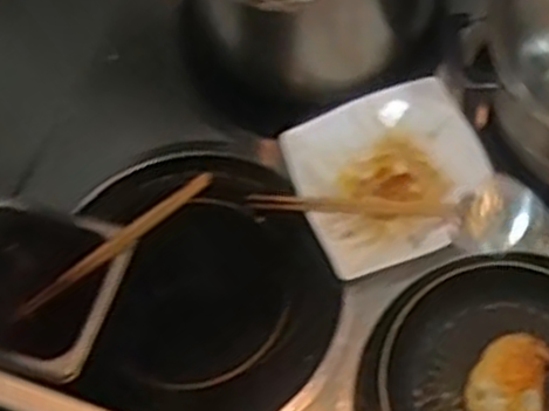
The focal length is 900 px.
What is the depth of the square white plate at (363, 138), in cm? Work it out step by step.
Edge pixels: (307, 220), (480, 140)
Physical size ≈ 20.9 cm
Size in pixels = √((480 − 307)² + (220 − 140)²) = 191 px
Depth = focal length × physical size ÷ size in pixels = 900 × 20.9 ÷ 191 = 98.5 cm
